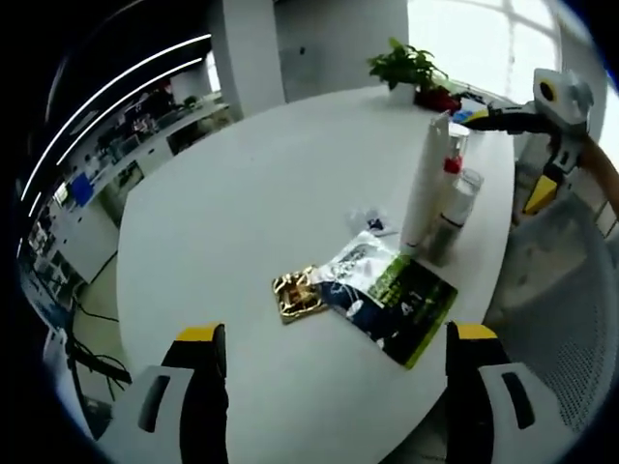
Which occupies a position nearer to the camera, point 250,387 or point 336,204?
point 250,387

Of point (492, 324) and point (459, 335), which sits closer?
point (459, 335)

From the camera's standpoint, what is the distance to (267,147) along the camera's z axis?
21.64 inches

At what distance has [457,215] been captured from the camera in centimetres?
18.0

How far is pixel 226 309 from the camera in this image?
9.20 inches

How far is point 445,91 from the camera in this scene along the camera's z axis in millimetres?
723

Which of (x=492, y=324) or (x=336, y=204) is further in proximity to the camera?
(x=336, y=204)

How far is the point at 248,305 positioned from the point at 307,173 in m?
0.295

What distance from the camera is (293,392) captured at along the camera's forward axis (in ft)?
0.543

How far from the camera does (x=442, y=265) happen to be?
0.810 feet

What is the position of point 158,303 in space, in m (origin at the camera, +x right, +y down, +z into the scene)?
(-0.283, 0.107, 0.238)

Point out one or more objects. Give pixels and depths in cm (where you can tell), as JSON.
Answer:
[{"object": "white table", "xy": [251, 193], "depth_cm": 39.2}, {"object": "small clear wrapper", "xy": [372, 220]}, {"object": "red collar", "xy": [453, 163], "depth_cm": 18.2}, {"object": "white mesh chair", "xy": [561, 290]}, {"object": "gold packet", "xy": [297, 294], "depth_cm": 24.2}, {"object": "tall white tube", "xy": [425, 182], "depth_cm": 16.6}]

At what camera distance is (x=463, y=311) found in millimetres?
201

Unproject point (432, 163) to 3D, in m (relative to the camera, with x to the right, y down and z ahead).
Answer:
(0.087, -0.063, 0.149)

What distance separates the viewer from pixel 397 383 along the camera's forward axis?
0.163 metres

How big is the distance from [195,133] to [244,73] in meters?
1.191

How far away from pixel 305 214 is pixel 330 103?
2.757 ft

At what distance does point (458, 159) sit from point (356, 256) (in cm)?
17.9
